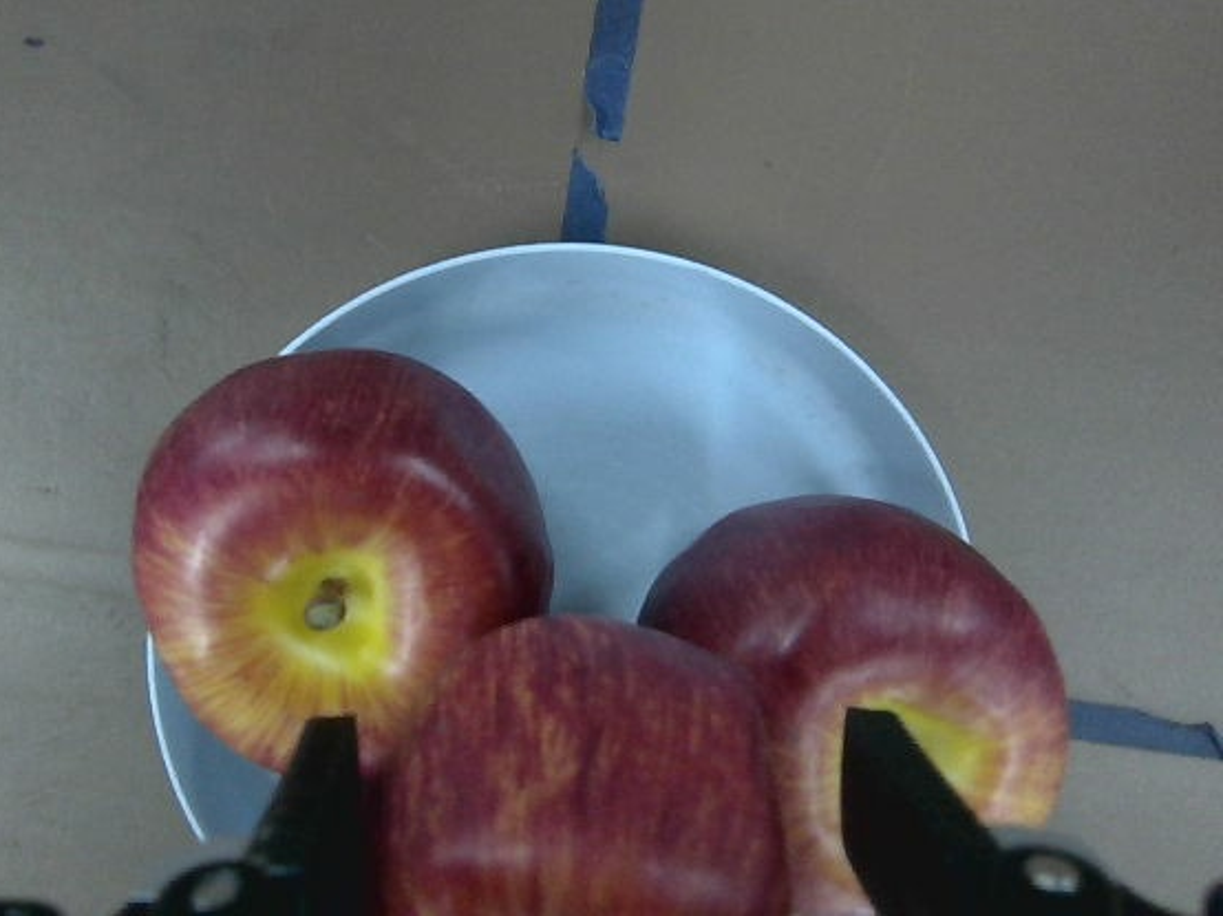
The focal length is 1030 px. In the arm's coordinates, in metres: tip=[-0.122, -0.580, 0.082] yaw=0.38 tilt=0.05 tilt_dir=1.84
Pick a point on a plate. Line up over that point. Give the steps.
Plate: at (665, 396)
Where the gripper would land: (596, 755)
Offset right in the picture ≈ 0.022 m
Offset up in the picture ≈ 0.050 m
Picture right, in the arm's axes = (cos(yaw), sin(yaw)) = (cos(0.38), sin(0.38)) = (0.929, 0.371)
Picture up, in the arm's axes = (-sin(yaw), cos(yaw)) = (-0.371, 0.929)
Move = offset right × picture right + offset up × picture up = 0.022 × (0.929, 0.371) + 0.050 × (-0.371, 0.929) = (0.002, 0.055) m
Goal = tip + move = (-0.122, -0.580) + (0.002, 0.055) = (-0.120, -0.525) m
Distance to move = √(0.002² + 0.055²) = 0.055 m
Already lined up (within 0.02 m)? 0.055 ≥ 0.02, so no
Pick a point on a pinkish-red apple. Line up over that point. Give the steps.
Pinkish-red apple: at (577, 773)
Where the gripper would land: (596, 755)
Offset right in the picture ≈ -0.004 m
Offset up in the picture ≈ 0.014 m
Picture right, in the arm's axes = (cos(yaw), sin(yaw)) = (cos(0.38), sin(0.38)) = (0.929, 0.371)
Picture up, in the arm's axes = (-sin(yaw), cos(yaw)) = (-0.371, 0.929)
Move = offset right × picture right + offset up × picture up = -0.004 × (0.929, 0.371) + 0.014 × (-0.371, 0.929) = (-0.009, 0.012) m
Goal = tip + move = (-0.122, -0.580) + (-0.009, 0.012) = (-0.131, -0.568) m
Distance to move = √((-0.009)² + 0.012²) = 0.015 m
Already lined up (within 0.02 m)? 0.015 < 0.02, so yes
